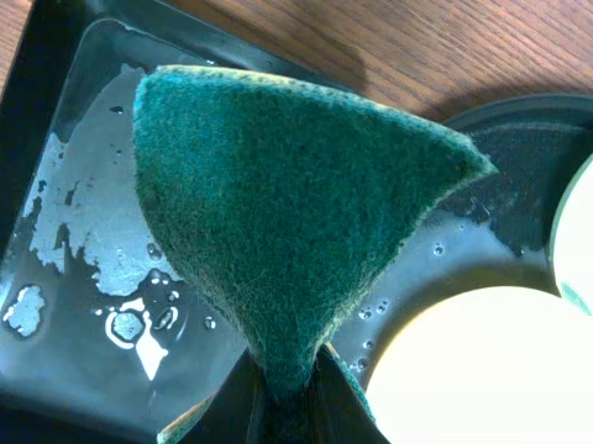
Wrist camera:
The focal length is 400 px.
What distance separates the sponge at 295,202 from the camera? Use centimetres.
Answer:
Roughly 7.2 centimetres
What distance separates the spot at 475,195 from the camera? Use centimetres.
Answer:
Roughly 28.2 centimetres
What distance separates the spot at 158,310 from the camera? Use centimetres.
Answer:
Roughly 25.9 centimetres
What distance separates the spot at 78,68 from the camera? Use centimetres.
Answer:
Roughly 23.3 centimetres
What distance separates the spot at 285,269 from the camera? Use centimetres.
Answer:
Roughly 7.3 centimetres
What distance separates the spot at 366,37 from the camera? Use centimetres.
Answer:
Roughly 26.2 centimetres
